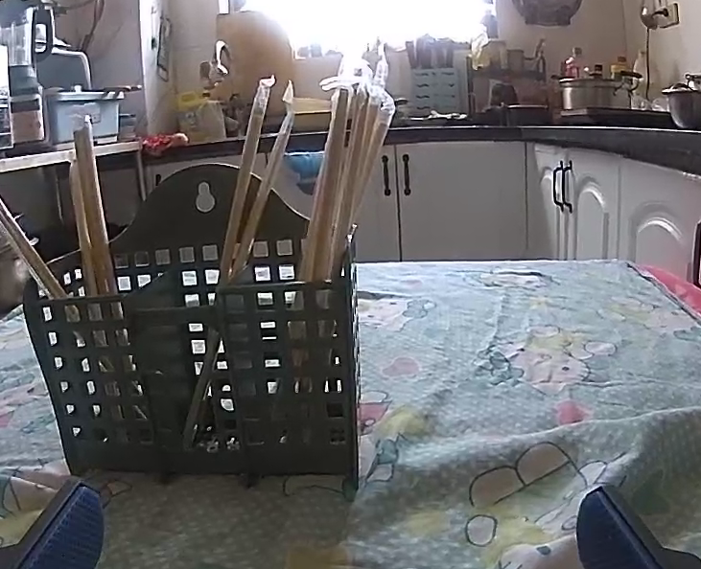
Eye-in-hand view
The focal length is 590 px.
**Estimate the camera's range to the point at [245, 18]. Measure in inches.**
Approximately 88.7 inches.

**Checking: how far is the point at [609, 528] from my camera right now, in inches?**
Approximately 3.6 inches.

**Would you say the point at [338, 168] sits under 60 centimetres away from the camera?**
Yes.

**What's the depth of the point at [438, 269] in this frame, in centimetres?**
Approximately 71.1 centimetres.

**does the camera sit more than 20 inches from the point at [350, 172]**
No.

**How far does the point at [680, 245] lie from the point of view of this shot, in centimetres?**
Approximately 74.3 centimetres.

